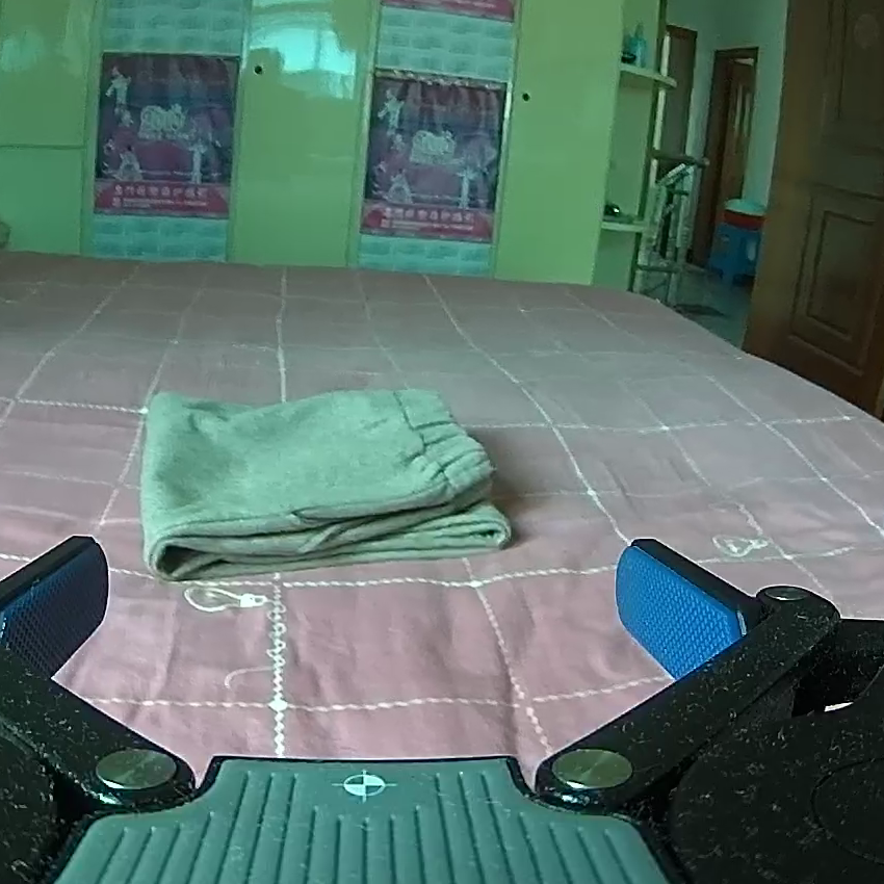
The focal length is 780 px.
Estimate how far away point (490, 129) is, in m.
2.123
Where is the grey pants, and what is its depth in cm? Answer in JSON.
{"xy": [315, 482], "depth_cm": 66.5}
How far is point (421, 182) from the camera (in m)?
2.145
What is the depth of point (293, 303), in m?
1.326
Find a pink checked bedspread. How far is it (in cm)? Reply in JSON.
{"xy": [626, 388], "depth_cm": 103.3}
